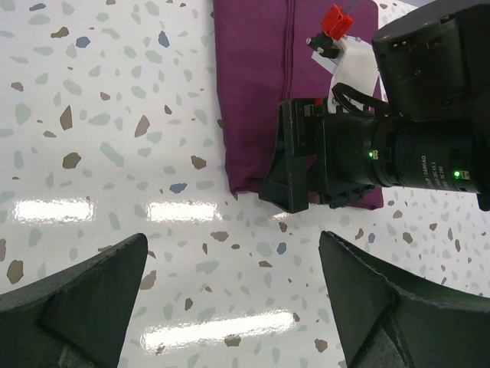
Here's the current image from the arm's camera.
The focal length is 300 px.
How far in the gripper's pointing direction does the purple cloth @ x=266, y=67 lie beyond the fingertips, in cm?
Around 28.2 cm
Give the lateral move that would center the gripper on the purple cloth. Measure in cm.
Right by 3.0 cm
